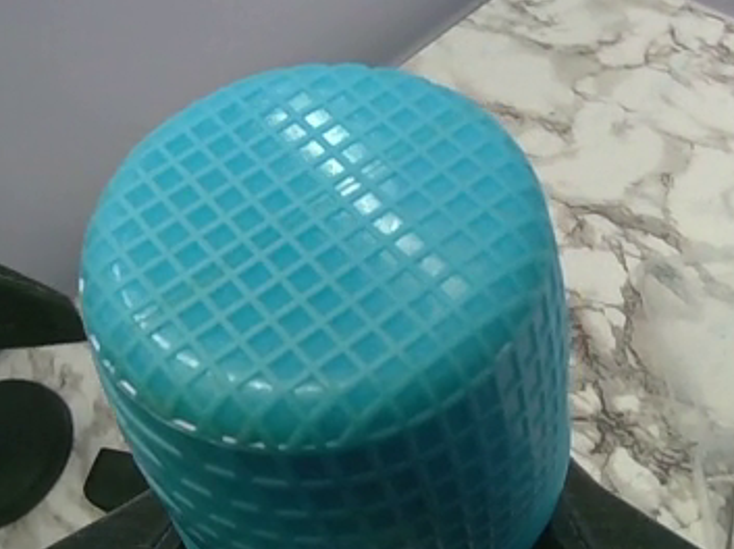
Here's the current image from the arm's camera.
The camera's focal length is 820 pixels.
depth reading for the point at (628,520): 8.9 cm
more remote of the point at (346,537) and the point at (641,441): the point at (641,441)
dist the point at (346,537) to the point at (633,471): 41.8 cm
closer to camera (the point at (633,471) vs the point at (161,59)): the point at (633,471)
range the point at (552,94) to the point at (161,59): 29.6 cm
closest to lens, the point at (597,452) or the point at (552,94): the point at (597,452)
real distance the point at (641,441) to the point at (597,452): 2.6 cm
